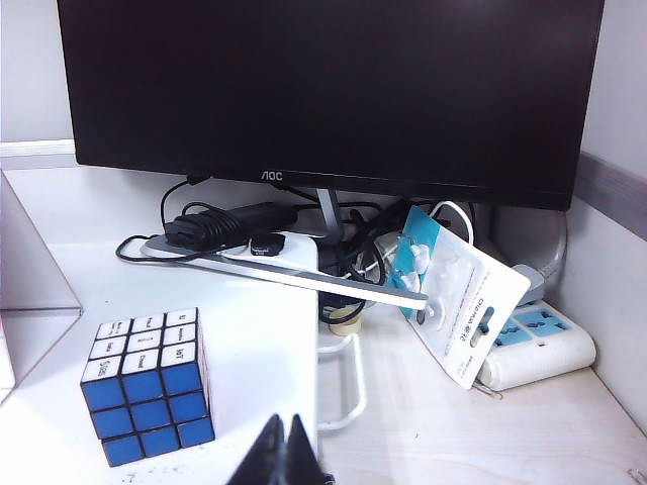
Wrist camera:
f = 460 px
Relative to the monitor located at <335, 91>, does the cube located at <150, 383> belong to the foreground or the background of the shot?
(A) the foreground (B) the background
A
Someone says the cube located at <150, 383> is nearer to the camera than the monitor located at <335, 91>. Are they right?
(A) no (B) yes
B
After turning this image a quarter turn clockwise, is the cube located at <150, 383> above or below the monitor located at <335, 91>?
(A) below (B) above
B
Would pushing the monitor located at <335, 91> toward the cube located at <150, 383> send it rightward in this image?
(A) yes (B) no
B
